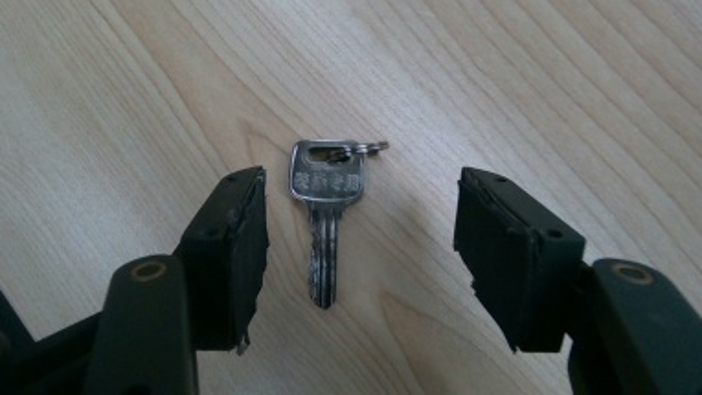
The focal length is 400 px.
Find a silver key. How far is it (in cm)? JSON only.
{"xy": [324, 179], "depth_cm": 12.5}
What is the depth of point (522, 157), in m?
0.134
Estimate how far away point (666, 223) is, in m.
0.130
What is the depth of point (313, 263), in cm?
13.0
